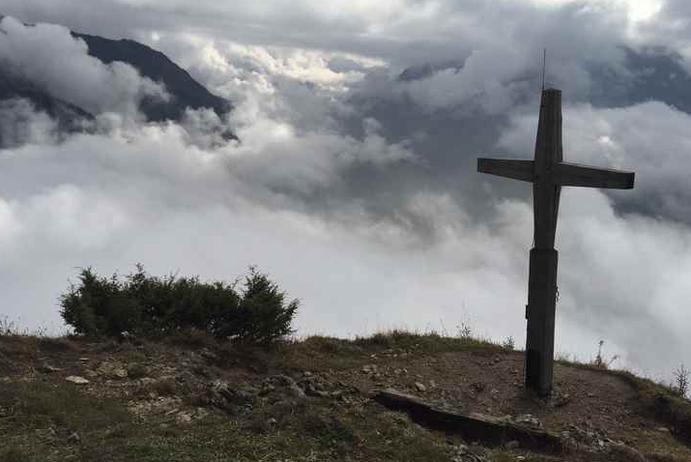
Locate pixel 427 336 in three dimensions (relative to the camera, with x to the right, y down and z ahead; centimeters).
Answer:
(190, 245, 1440)

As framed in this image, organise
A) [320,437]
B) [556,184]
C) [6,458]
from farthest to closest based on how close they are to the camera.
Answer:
[556,184] → [320,437] → [6,458]

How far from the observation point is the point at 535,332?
1120cm

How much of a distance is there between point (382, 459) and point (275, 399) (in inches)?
77.8

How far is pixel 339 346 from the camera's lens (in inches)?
514

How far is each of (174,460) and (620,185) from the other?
798 cm

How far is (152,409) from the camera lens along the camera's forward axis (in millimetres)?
8085

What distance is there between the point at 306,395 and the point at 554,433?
3543 mm

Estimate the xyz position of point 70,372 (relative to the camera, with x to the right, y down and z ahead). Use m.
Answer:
(-4.03, 2.07, 9.26)

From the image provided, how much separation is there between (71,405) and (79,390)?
70 centimetres

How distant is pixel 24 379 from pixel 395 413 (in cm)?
511

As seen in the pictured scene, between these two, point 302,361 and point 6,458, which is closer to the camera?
point 6,458

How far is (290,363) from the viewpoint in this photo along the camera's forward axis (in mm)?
11408

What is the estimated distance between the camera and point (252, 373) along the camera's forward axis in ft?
35.1

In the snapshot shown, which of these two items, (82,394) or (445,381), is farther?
(445,381)

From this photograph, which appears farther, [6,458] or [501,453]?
[501,453]

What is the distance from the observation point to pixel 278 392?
889 centimetres

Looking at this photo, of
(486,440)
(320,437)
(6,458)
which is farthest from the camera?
(486,440)

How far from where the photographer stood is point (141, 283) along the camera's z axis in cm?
1220

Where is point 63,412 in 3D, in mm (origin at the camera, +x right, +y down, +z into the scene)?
(-3386, 2176, 7594)

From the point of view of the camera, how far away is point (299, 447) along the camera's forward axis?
7.04m

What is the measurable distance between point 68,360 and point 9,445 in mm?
3265

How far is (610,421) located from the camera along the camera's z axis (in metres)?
10.5
